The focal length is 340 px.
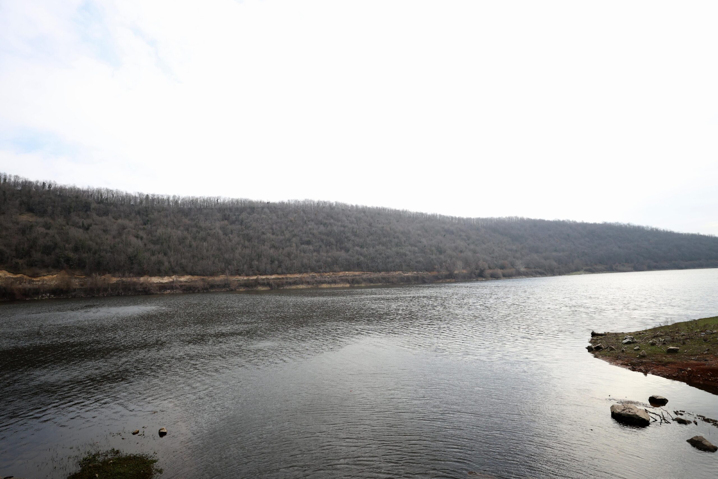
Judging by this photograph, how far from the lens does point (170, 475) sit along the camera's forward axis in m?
8.50

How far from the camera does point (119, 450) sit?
9.83m

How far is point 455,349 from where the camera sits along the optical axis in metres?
20.7

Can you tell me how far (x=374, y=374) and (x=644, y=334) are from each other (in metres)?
17.2

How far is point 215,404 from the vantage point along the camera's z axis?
43.9ft

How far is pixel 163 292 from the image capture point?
7956 centimetres

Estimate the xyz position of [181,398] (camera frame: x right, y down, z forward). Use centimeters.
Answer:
(-733, 657, 1420)

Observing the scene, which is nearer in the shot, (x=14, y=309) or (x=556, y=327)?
(x=556, y=327)

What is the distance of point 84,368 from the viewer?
19.0 metres

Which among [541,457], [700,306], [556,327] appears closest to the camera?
[541,457]

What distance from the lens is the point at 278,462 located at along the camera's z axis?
9.02 meters

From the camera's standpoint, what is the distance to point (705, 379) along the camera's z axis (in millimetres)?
13133

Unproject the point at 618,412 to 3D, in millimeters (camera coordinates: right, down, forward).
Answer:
(8073, 5391, 10688)

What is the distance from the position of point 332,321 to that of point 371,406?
20.7 m

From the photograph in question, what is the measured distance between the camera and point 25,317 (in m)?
40.9

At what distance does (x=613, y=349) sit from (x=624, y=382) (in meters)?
4.84

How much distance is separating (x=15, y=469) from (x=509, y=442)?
43.4 feet

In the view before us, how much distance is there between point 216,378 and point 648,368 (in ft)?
65.2

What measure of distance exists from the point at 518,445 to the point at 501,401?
3.24 m

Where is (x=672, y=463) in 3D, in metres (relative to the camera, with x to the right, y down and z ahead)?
(7.46, 5.34, 8.17)

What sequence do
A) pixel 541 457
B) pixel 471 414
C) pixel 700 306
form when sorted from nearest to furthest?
pixel 541 457 < pixel 471 414 < pixel 700 306

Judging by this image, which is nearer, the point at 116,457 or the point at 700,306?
the point at 116,457

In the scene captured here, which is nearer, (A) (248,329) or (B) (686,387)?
(B) (686,387)
